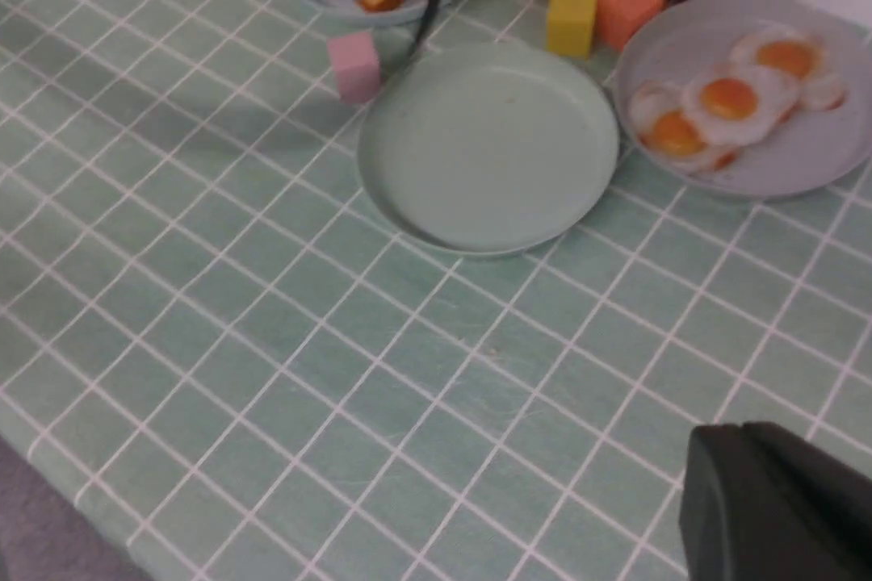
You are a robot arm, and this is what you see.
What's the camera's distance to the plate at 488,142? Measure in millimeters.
544
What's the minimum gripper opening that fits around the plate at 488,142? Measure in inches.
7.3
